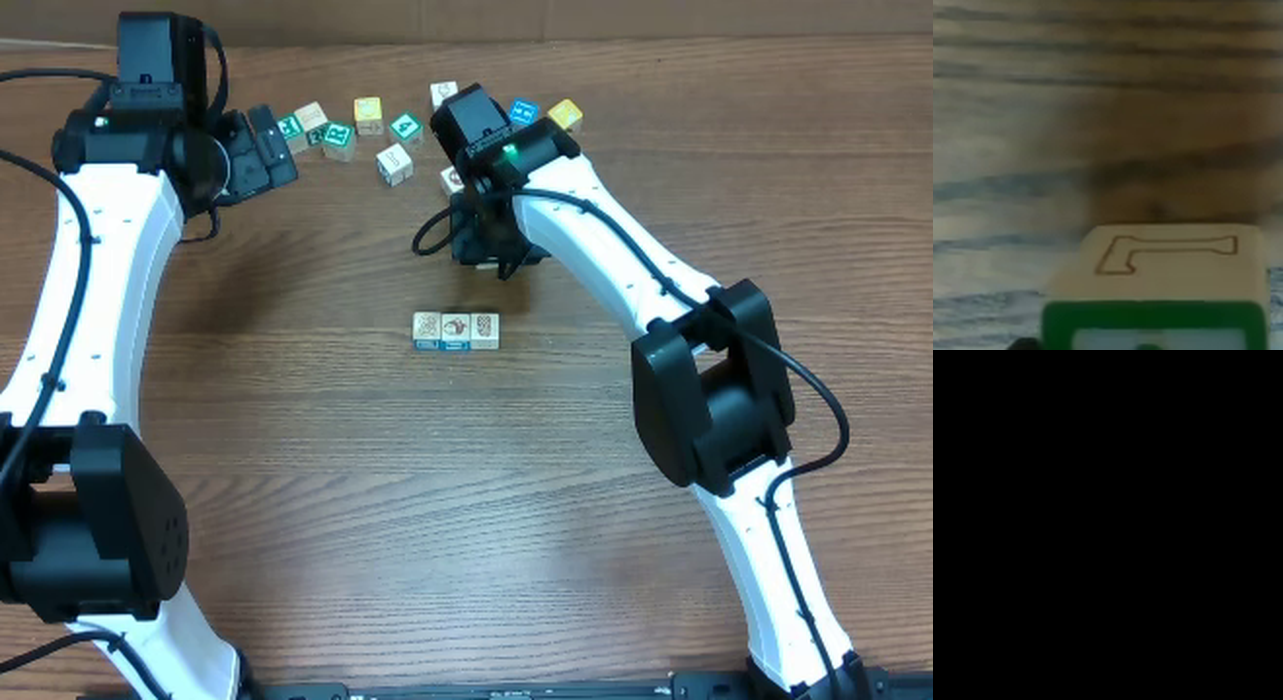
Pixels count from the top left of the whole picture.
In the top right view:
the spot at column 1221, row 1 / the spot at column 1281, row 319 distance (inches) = 2
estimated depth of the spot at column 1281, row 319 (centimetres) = 12
